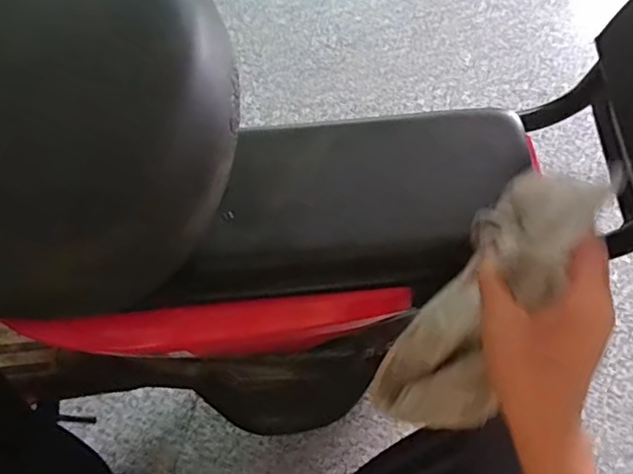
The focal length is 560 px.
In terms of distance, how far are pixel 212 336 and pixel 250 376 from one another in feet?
0.656

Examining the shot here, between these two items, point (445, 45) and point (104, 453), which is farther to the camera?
point (445, 45)

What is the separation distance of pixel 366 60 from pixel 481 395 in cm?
96.1

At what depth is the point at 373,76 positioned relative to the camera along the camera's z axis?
1206 millimetres

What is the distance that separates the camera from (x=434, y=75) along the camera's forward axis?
3.988ft

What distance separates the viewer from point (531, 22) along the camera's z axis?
128.4 centimetres

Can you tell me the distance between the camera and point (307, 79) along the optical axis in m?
1.199

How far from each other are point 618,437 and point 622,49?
28.83 inches

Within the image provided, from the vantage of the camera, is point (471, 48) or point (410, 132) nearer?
point (410, 132)

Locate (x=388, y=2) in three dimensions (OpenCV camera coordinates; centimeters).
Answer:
(16.8, -54.7, 129.7)

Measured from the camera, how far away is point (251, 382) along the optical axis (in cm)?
69.8

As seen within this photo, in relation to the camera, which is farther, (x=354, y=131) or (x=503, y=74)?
(x=503, y=74)

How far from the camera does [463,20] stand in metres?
1.282

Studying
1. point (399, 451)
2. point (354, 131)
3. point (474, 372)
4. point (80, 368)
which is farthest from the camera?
point (80, 368)

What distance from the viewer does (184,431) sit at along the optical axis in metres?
0.908

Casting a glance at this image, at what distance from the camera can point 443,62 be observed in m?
1.231

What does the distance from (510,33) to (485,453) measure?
1.075 m

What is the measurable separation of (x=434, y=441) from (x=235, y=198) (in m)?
0.288

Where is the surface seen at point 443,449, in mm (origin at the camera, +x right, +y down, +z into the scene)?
(116, 194, 505)

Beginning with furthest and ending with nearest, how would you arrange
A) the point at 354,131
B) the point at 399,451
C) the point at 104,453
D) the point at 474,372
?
the point at 104,453 → the point at 399,451 → the point at 354,131 → the point at 474,372

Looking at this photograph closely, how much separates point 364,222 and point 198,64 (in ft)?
0.702

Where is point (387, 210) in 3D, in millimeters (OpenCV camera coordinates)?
(61, -23, 473)

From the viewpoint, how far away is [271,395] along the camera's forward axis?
703 mm
